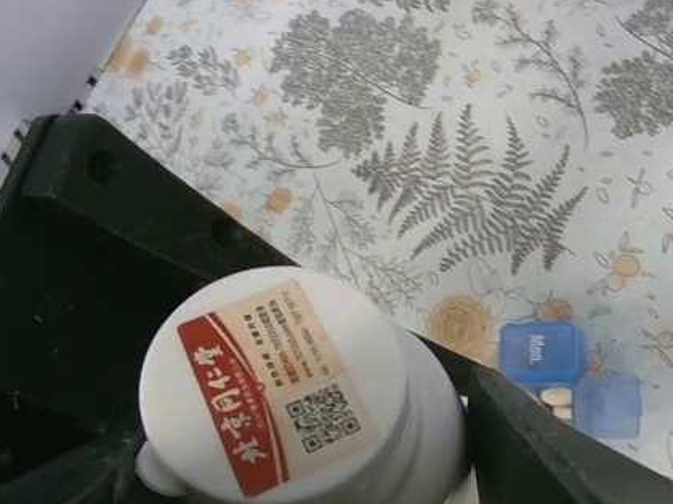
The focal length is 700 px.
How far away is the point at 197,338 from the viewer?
10.4 centimetres

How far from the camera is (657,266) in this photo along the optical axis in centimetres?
34.3

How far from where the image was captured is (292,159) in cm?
50.8

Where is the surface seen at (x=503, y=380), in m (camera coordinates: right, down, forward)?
(0.032, 0.024, 0.130)

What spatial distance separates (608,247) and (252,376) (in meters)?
0.303

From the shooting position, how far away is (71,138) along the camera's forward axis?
0.147 m

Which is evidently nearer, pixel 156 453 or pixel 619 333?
pixel 156 453

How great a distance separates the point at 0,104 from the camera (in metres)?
0.734

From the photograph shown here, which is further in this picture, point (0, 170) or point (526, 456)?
point (0, 170)

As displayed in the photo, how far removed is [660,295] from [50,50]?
64.6cm

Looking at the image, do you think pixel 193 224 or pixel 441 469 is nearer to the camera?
pixel 441 469

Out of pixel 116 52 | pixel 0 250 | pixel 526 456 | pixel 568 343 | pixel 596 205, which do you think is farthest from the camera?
pixel 116 52

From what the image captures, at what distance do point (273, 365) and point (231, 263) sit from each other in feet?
0.232

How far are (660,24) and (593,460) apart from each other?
0.352m

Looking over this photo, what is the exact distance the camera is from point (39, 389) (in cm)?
15.2

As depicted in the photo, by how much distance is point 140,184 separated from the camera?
15.7cm

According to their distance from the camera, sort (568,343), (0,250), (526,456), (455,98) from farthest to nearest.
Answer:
(455,98) → (568,343) → (0,250) → (526,456)

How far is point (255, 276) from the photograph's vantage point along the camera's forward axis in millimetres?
113

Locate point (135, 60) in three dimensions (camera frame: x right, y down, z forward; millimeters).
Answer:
(-187, -178, 659)

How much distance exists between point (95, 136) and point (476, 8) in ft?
1.167

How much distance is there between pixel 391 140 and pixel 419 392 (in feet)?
1.189

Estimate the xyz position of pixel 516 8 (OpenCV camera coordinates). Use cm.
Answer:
(11.1, -14.8, 43.1)

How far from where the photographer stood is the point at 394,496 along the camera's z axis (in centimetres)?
10.8
